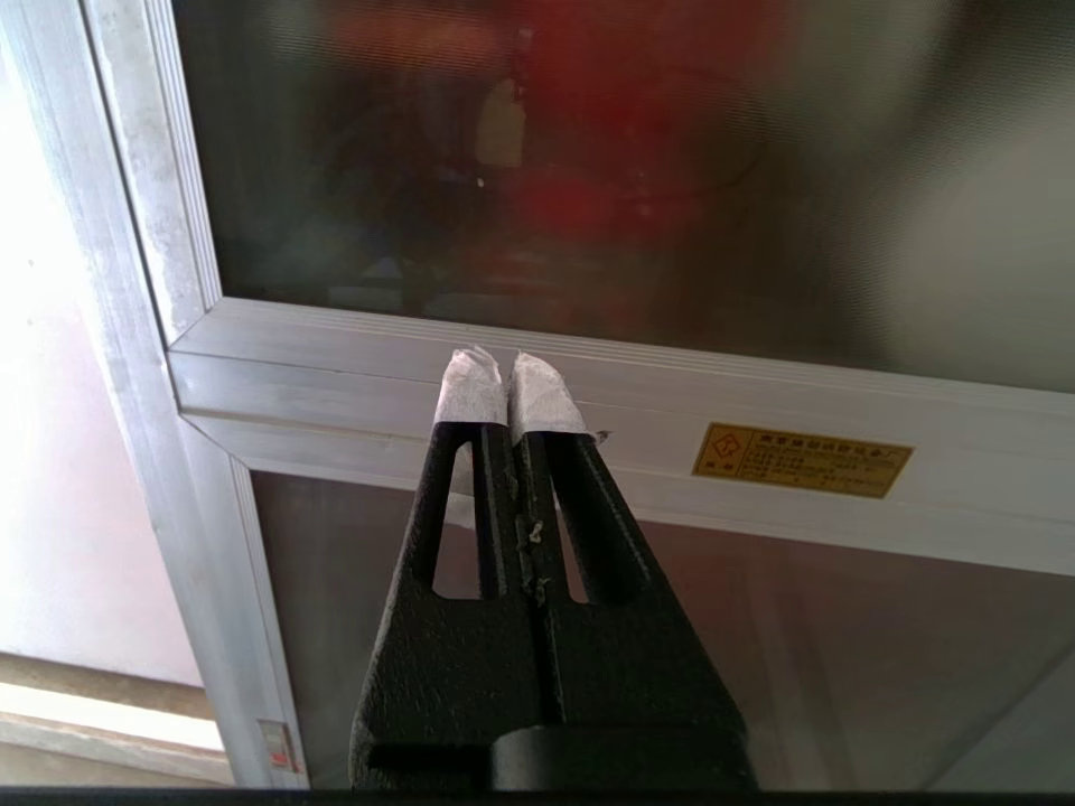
What does the rectangular orange label seen at <802, 460> measure lengthwise in millimetres? Digits only. -> 94
